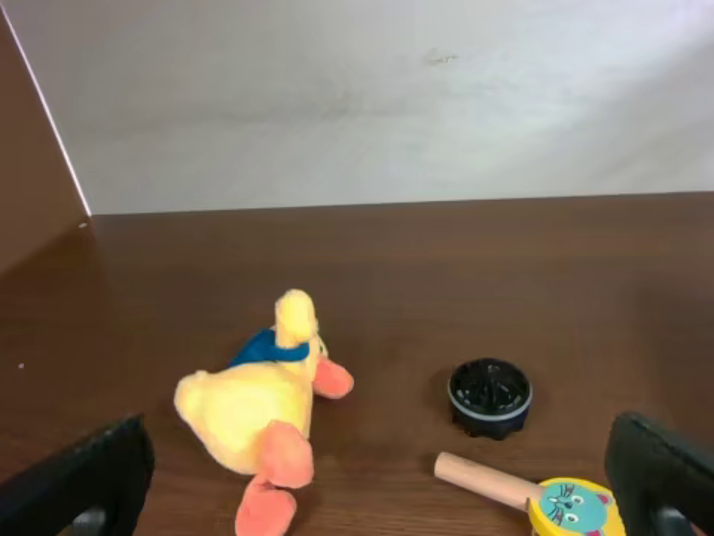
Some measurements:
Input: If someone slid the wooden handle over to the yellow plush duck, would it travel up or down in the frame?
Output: Up.
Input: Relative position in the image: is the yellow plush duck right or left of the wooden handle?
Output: Left.
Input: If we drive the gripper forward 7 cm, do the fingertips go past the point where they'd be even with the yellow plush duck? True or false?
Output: False.
